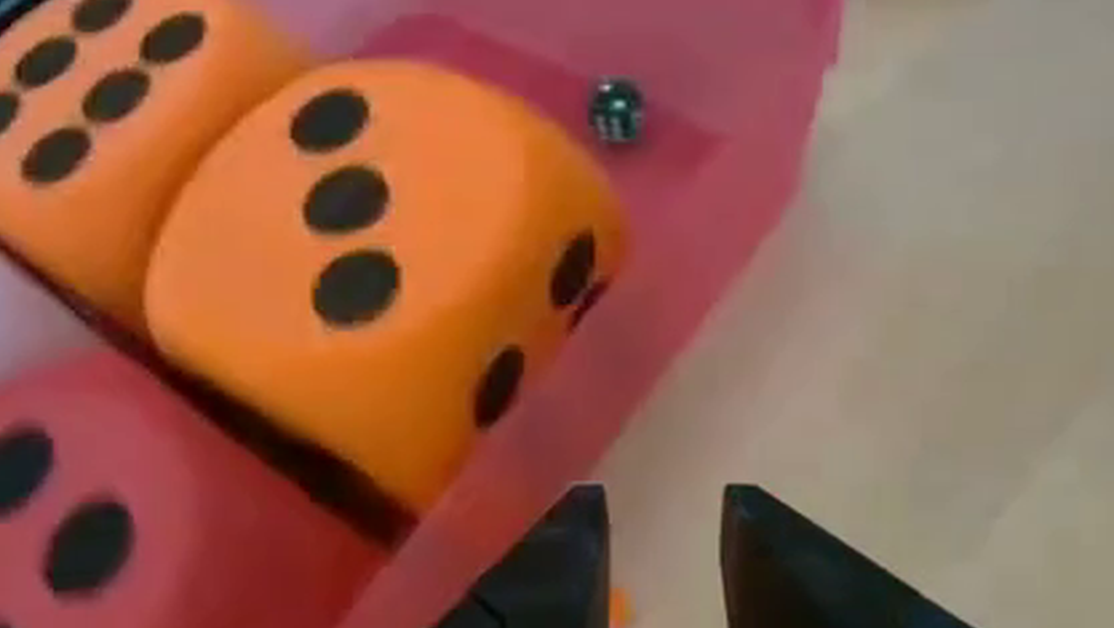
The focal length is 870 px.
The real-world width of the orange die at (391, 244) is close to 8.6 centimetres.
